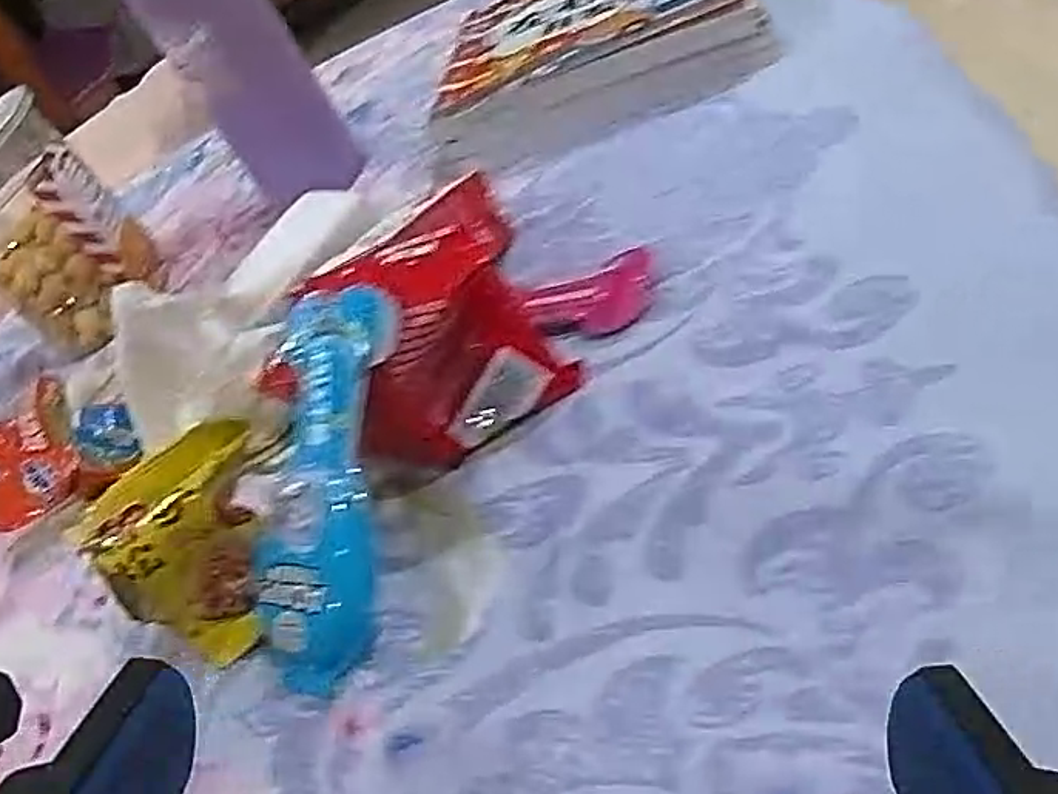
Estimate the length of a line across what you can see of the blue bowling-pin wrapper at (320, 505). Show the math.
True size ≈ 10.5 cm
Edge pixels: (311, 694), (331, 296)
Size in the image = sqrt((331 - 311)^2 + (694 - 296)^2) = 399 px
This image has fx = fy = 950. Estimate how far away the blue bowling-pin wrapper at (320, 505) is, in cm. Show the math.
Depth = focal length * true size / size in the image = 950 * 10.5 / 399 = 25.0 cm
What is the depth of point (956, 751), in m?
0.091
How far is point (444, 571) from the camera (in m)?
0.245
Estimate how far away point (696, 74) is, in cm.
38.9
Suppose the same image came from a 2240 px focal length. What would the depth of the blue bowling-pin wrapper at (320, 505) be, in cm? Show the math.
Depth = focal length * true size / size in the image = 2240 * 10.5 / 399 = 58.9 cm
